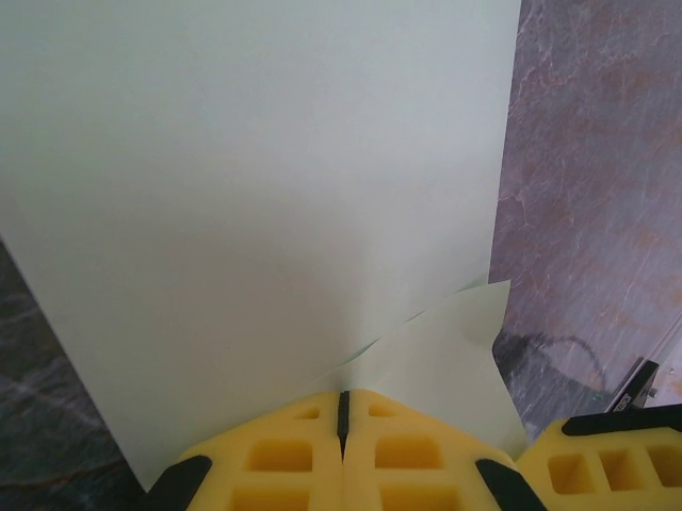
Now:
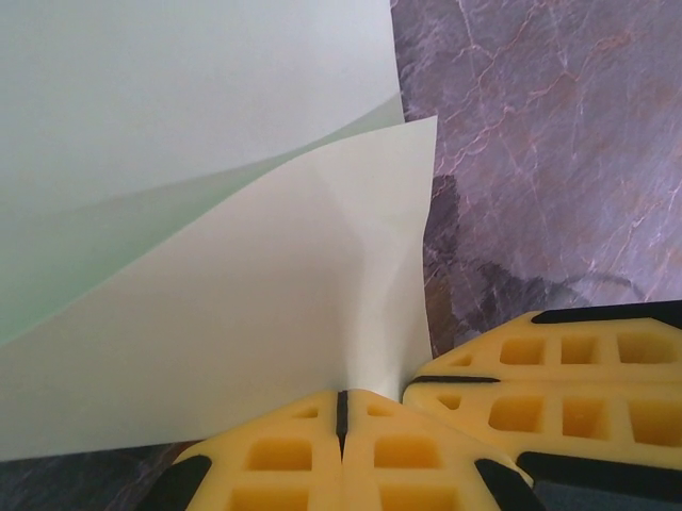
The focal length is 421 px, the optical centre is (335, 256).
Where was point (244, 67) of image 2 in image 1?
[420, 263]
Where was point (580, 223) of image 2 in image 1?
[568, 319]
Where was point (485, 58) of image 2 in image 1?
[530, 229]
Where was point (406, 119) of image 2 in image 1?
[485, 274]
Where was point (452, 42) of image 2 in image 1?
[515, 224]
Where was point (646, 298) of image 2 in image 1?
[604, 367]
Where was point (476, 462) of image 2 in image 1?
on the gripper
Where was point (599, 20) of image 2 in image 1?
[594, 191]
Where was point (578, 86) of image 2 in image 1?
[577, 232]
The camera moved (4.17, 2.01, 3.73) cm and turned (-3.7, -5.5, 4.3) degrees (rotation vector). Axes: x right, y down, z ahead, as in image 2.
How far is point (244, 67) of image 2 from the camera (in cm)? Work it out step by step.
Match in image 1: (420, 263)
Lens distortion: small
With the camera's turn undone = (420, 263) rotated by (3.7, 5.5, -4.3) degrees = (462, 228)
Disparity in x = 462 - 244 = 218 px
Pixels from centre = 462 - 335 = 127 px
Depth = (focal length × move right - pixels from centre × move ahead) / disparity = (421 × 4.17 - 127 × 3.73) / 218 = (1755.57 - 473.71) / 218 = 1281.86 / 218 = 5.9 cm
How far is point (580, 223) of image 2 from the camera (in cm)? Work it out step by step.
Match in image 1: (568, 319)
Lens distortion: small
With the camera's turn undone = (568, 319) rotated by (3.7, 5.5, -4.3) degrees = (626, 274)
Disparity in y = 274 - 223 = 51 px
Pixels from centre = 274 - 256 = 18 px
Depth = (focal length × move down - pixels from centre × move ahead) / disparity = (421 × 2.01 - 18 × 3.73) / 51 = (846.21 - 67.14) / 51 = 779.07 / 51 = 15.3 cm
